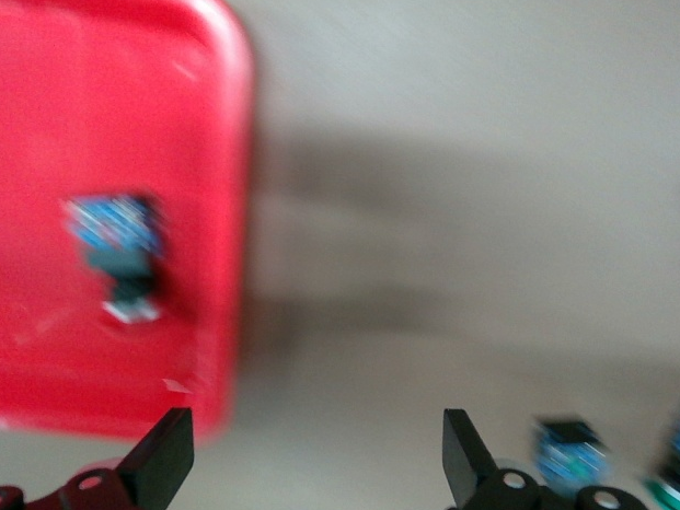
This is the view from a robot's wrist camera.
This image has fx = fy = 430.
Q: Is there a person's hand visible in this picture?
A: No, there is no hand in view.
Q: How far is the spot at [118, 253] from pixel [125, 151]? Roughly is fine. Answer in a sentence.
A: distance from the spot at [118, 253] to pixel [125, 151] is roughly 6 cm
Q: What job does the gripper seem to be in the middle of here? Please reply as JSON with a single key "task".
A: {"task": "moving small objects between the table and the tray"}
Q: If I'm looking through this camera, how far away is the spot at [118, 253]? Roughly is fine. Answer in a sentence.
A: From the viewpoint of this photo, the spot at [118, 253] is 22 cm away.
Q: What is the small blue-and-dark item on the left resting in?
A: In a red tray
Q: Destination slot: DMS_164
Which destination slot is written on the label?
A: DMS_164
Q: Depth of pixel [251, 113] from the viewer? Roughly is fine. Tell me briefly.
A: The camera's distance to pixel [251, 113] comes out to 22 cm.
